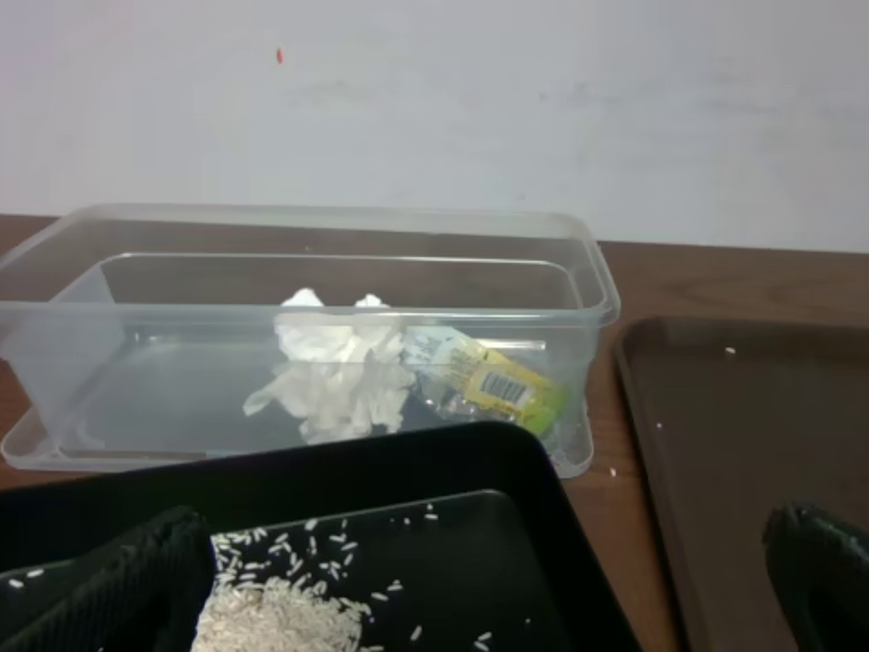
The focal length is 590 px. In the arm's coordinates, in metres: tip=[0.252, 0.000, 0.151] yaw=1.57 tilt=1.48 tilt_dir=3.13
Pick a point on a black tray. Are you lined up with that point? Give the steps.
Black tray: at (495, 569)
Going straight down, the gripper lands: below the image
Offset right in the image: about 0.015 m
Offset up in the image: about 0.111 m
Image right, in the arm's axes = (cos(yaw), sin(yaw)) = (cos(1.57), sin(1.57)) = (0.001, 1.000)
Image up, in the arm's axes = (-sin(yaw), cos(yaw)) = (-1.000, 0.001)
Move = offset right * image right + offset up * image up = 0.015 * (0.001, 1.000) + 0.111 * (-1.000, 0.001) = (-0.111, 0.015) m
Goal = tip + move = (0.252, 0.000) + (-0.111, 0.015) = (0.141, 0.015) m
Distance to move = sqrt((-0.111)^2 + 0.015^2) = 0.112 m
Lined up (within 0.02 m)? 0.112 >= 0.02, so no
